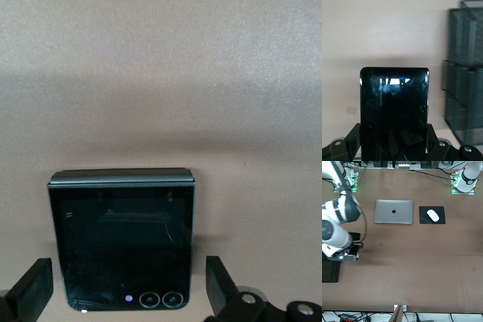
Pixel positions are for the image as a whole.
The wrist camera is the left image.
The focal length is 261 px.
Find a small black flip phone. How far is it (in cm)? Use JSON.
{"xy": [123, 237], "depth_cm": 13.2}
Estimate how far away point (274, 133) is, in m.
0.131
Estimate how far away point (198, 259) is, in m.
0.155
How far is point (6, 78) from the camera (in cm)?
12.2
